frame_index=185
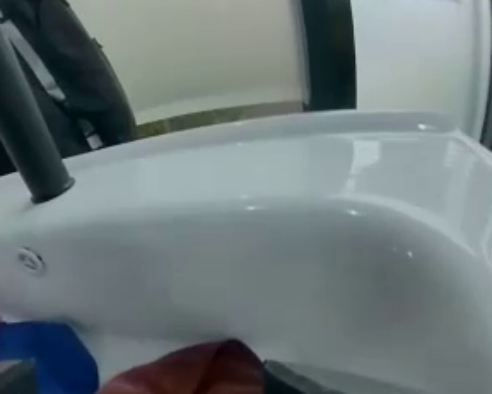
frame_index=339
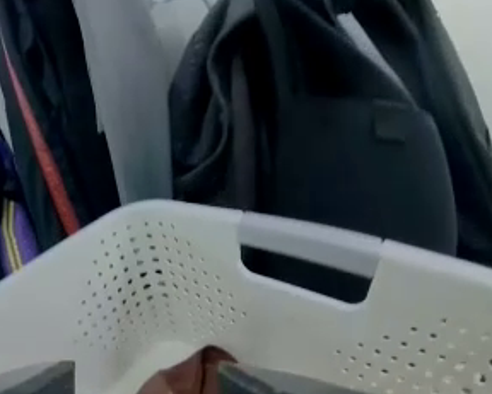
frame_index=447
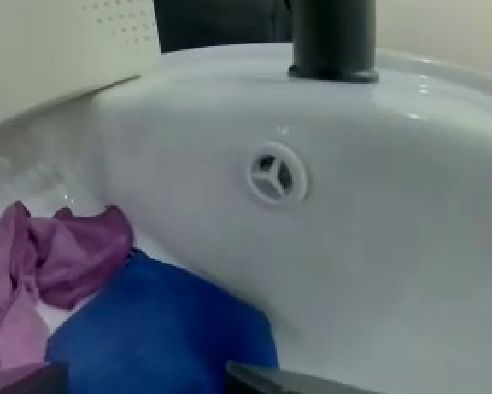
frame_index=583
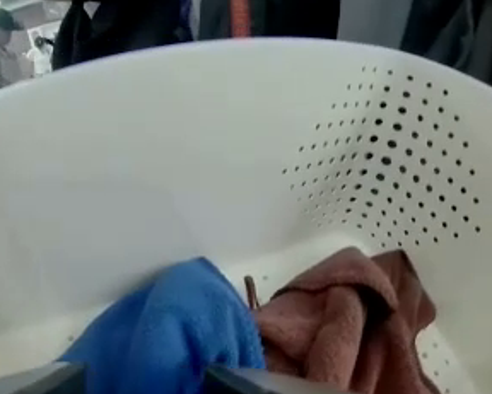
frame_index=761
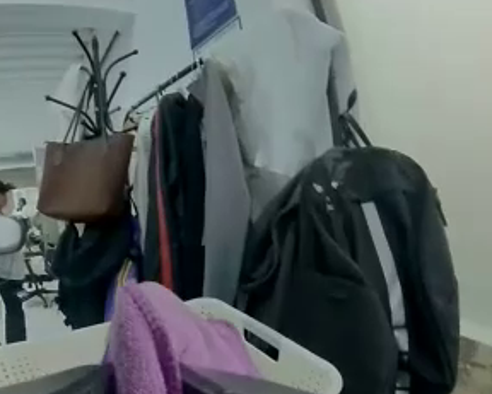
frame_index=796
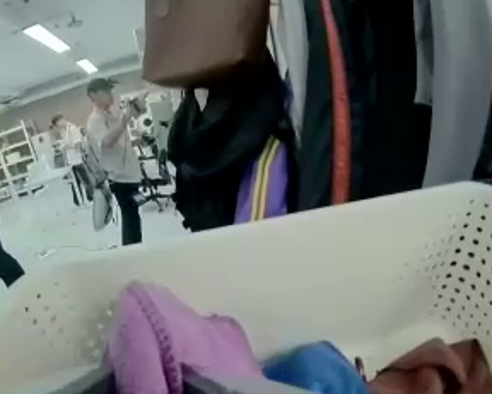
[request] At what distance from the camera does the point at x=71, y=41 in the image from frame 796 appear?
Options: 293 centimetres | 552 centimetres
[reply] 293 centimetres
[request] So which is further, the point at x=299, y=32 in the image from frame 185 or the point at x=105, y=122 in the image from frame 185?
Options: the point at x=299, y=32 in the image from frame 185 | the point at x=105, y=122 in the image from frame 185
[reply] the point at x=299, y=32 in the image from frame 185
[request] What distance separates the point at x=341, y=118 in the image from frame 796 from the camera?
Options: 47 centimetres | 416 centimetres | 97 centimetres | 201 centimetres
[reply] 47 centimetres
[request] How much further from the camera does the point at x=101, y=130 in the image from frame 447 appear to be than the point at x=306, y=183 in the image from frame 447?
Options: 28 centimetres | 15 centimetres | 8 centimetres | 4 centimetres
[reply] 8 centimetres
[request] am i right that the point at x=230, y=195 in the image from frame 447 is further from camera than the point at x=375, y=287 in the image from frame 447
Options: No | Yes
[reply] Yes
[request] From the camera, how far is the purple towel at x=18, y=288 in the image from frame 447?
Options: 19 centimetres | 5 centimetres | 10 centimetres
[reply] 10 centimetres
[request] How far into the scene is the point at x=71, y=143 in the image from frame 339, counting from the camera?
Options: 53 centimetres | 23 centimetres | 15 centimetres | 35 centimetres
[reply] 35 centimetres
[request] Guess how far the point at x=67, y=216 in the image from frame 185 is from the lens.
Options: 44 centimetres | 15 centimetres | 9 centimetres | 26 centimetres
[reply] 15 centimetres
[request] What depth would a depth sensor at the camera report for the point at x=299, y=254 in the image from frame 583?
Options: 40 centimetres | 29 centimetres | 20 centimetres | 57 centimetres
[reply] 20 centimetres
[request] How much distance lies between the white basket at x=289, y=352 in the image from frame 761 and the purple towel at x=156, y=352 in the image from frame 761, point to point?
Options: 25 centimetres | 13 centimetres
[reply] 25 centimetres
